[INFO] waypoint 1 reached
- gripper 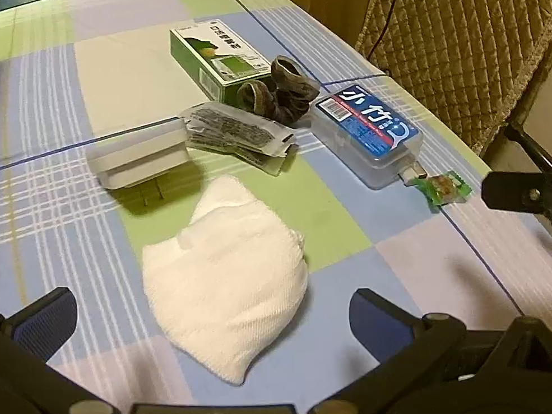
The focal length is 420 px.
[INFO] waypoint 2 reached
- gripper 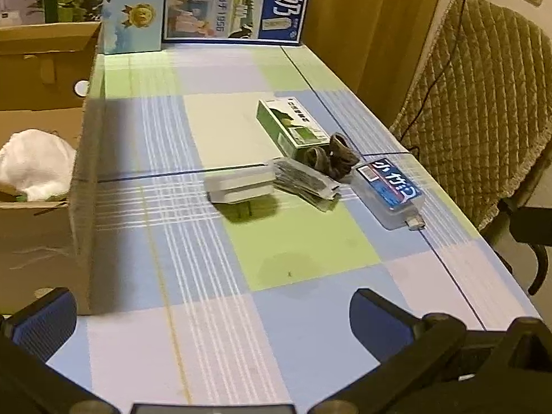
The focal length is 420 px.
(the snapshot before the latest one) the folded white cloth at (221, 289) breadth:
8 centimetres
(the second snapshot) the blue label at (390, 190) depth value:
45 centimetres
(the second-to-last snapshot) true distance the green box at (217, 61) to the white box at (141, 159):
15 centimetres
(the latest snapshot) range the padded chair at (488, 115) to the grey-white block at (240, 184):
74 centimetres
